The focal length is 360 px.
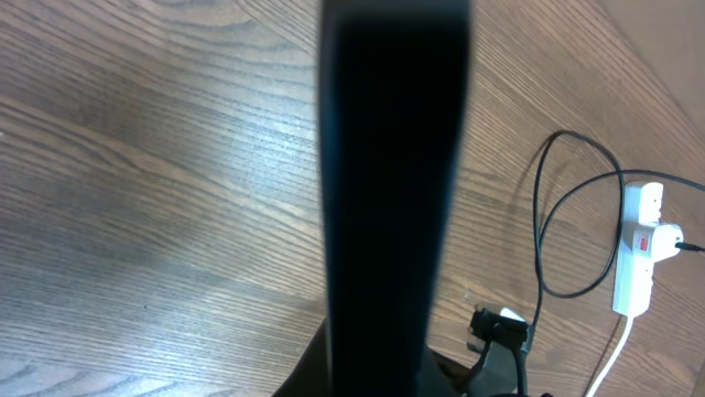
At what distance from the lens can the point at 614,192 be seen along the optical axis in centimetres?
51.6

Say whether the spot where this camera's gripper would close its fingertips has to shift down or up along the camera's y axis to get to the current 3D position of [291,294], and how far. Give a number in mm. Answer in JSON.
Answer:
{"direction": "down", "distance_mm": 51}

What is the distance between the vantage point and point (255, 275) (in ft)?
0.982

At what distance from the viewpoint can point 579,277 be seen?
20.05 inches

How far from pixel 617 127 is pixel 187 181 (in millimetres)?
552

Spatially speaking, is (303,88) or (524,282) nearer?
(303,88)

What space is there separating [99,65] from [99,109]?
0.028 m

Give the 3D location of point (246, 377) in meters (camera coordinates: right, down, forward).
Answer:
(-0.093, 0.155, 0.310)

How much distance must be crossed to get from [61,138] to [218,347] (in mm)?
191

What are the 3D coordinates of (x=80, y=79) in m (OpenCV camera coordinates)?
(-0.176, -0.077, 0.229)

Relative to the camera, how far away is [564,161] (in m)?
0.457

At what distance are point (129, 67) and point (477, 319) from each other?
317mm

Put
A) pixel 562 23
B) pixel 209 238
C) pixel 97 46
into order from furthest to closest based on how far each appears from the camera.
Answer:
pixel 562 23 → pixel 209 238 → pixel 97 46

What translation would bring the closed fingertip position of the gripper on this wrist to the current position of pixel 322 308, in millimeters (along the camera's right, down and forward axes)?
(-28, 67, 237)

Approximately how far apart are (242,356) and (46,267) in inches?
6.20

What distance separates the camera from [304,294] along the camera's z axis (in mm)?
322

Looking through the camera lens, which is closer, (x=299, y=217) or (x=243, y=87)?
(x=243, y=87)

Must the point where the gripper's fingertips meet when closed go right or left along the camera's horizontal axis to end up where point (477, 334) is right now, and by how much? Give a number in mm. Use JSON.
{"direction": "right", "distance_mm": 100}

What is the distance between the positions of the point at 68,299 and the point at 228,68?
0.197m

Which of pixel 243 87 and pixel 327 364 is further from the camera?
pixel 243 87

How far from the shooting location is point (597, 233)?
0.513 metres

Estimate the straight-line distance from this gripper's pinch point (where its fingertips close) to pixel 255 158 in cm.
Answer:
21.5

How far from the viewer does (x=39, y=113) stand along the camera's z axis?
0.222m

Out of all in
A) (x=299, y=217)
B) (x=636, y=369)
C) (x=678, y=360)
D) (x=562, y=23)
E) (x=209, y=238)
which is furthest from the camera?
(x=678, y=360)

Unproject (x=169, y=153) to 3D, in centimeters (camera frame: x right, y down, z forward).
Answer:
(-13.3, -3.3, 25.8)

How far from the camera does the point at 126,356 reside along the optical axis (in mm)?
265

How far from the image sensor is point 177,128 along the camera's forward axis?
0.845 ft
